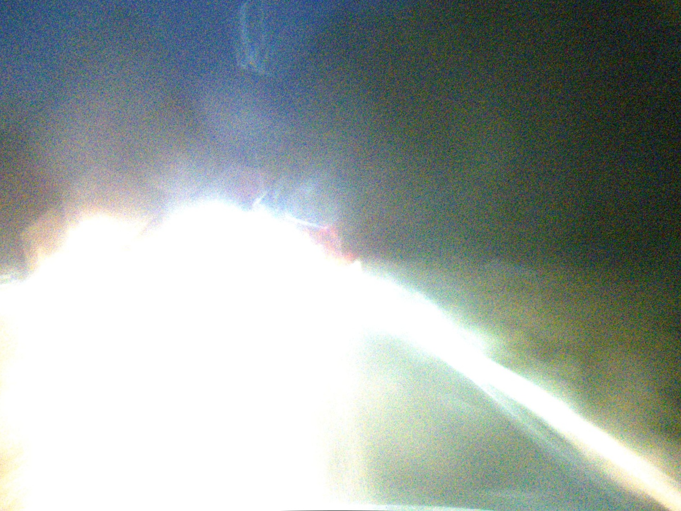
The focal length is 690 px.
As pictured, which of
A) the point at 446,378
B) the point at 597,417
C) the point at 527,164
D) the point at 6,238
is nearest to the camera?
the point at 597,417

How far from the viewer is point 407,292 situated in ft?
72.9

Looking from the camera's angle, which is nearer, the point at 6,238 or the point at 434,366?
the point at 434,366

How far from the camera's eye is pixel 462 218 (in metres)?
31.3

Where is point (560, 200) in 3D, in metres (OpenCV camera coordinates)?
(7.02, -1.67, 21.95)

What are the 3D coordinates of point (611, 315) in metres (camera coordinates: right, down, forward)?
(5.33, 1.12, 13.55)

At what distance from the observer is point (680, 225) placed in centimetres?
1342

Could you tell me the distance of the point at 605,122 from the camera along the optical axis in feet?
65.1

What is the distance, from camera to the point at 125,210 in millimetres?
41486

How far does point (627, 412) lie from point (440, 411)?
1838mm

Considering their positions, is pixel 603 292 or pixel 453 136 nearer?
pixel 603 292

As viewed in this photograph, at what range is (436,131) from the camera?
30.5 metres

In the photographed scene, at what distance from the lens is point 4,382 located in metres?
8.34

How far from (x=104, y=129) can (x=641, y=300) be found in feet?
113

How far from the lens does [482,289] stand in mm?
23956

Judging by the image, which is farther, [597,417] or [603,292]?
[603,292]

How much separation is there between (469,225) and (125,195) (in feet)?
71.0

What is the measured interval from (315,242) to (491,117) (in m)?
7.48

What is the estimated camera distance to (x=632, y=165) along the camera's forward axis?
1735 cm

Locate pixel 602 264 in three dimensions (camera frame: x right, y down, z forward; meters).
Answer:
(6.48, 0.20, 17.09)

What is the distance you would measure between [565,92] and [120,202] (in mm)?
30508

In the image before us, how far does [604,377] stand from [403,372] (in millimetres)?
2454

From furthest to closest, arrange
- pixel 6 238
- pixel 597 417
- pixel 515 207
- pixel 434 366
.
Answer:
pixel 515 207
pixel 6 238
pixel 434 366
pixel 597 417
